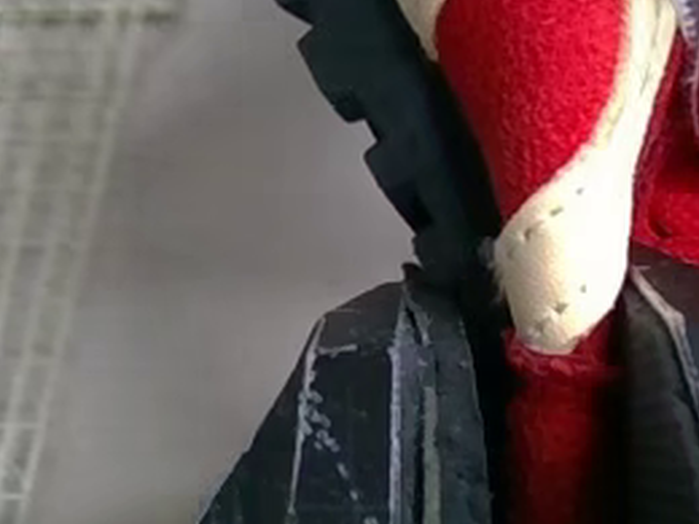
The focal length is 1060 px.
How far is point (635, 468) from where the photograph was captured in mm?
76

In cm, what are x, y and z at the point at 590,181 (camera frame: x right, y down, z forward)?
(1.8, -0.6, 7.8)

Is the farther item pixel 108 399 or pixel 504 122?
pixel 108 399

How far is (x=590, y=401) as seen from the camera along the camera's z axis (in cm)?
7.9

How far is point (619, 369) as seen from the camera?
0.080m

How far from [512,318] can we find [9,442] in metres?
0.157

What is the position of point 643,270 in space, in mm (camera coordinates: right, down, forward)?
(23, 1, 83)

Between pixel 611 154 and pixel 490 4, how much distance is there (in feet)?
0.049

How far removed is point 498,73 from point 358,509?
0.036m

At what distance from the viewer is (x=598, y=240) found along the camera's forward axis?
0.254 ft

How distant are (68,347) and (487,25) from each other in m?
0.162

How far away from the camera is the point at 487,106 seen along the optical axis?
0.082 metres

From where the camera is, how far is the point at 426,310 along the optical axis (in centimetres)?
8.2

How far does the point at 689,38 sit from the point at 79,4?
216 millimetres

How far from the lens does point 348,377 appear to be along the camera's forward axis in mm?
71

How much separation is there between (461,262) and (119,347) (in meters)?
0.148

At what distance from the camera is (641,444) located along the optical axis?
75 millimetres

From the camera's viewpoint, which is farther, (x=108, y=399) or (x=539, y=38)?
(x=108, y=399)

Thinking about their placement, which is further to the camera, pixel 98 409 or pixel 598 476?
pixel 98 409

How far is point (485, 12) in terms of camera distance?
0.081 meters

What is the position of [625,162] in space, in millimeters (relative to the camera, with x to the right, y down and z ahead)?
(22, -8, 81)
